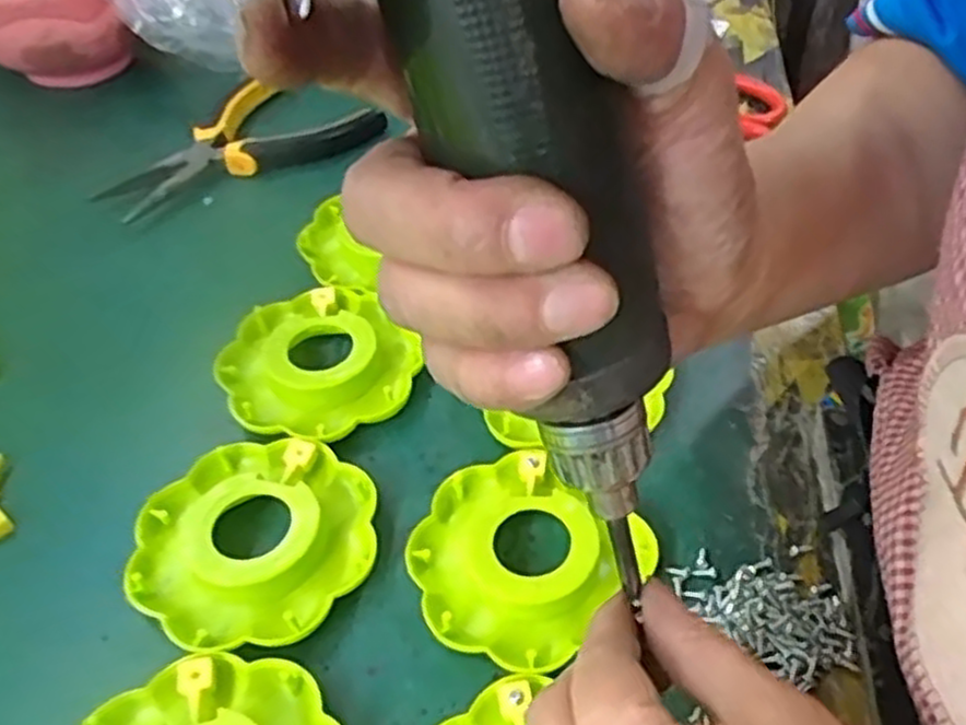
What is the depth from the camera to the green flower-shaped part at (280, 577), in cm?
29.7
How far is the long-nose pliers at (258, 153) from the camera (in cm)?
44.6
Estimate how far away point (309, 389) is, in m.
0.35
